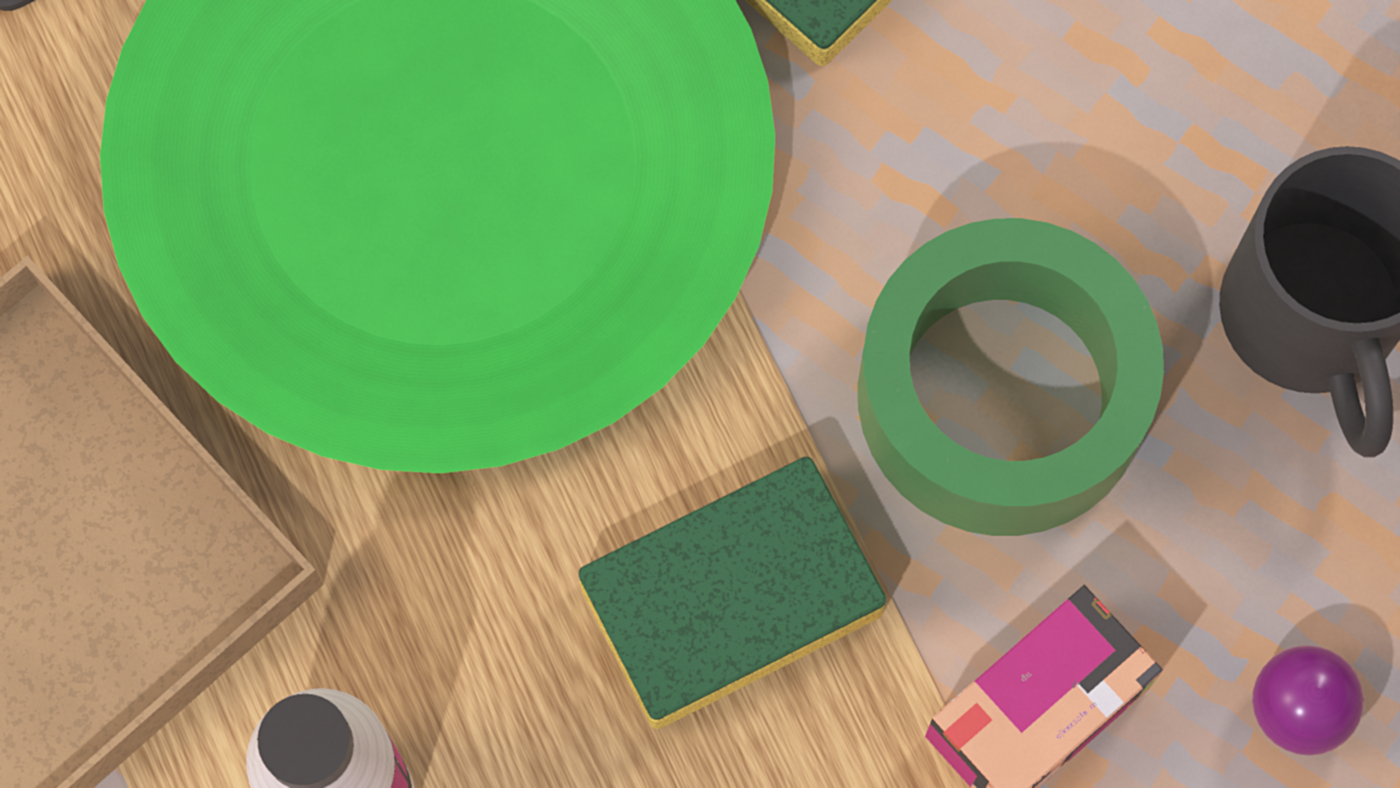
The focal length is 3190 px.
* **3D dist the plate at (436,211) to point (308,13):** 0.10 meters.
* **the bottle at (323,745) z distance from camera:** 1.03 meters.
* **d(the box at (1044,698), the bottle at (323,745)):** 0.26 meters.
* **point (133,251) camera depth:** 1.20 meters.
